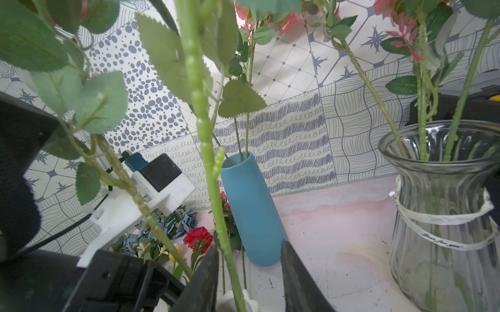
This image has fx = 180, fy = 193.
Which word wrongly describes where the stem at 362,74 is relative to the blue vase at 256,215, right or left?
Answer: Left.
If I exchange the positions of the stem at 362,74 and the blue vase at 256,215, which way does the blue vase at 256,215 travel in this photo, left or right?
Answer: Right.
